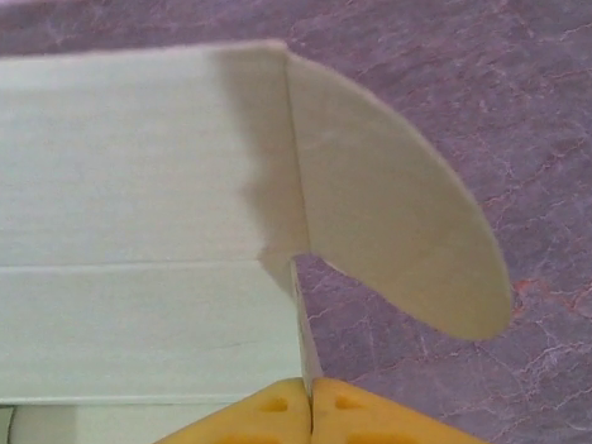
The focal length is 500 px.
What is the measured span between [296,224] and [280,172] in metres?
0.013

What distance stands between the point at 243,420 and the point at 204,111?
46 millimetres

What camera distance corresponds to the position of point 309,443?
0.225 feet

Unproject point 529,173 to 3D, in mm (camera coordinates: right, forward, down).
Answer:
(135, 280, -28)

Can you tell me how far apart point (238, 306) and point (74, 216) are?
4.1 cm

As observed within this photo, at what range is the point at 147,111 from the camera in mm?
64

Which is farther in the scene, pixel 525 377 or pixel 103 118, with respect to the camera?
pixel 525 377

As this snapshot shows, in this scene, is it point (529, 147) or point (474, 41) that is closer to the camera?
point (529, 147)

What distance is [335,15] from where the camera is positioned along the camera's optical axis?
1.149 ft

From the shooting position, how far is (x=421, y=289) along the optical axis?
0.083 metres

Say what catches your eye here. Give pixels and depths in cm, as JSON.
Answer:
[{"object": "broad lid panel", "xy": [92, 234], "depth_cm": 8.7}]

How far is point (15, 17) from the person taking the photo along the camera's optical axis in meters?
0.370

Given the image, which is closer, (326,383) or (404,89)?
(326,383)

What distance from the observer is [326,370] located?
23.7cm

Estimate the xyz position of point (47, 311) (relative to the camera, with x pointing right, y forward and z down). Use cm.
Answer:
(-5.7, 11.5, 2.1)

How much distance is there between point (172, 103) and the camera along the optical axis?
2.47 inches

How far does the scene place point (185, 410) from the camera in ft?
0.655

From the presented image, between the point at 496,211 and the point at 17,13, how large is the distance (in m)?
0.368
